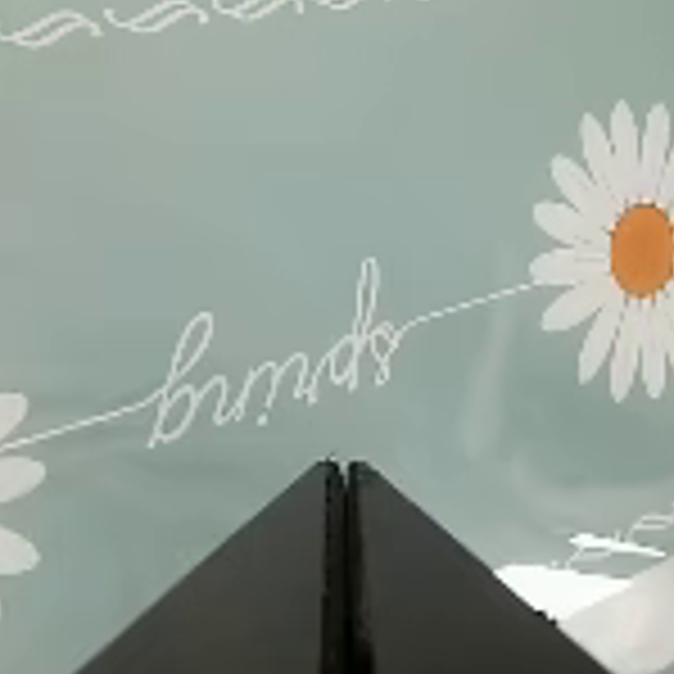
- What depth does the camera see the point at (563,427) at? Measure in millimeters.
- Roughly 425 mm.
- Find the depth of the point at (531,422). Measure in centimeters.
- I'd say 41.6 cm.
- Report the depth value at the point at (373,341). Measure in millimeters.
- Roughly 377 mm.
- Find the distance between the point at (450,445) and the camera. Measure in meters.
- I'd say 0.397 m.
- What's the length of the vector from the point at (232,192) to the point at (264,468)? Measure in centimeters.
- About 9.1 cm apart.
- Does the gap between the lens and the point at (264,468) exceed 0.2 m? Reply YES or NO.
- YES
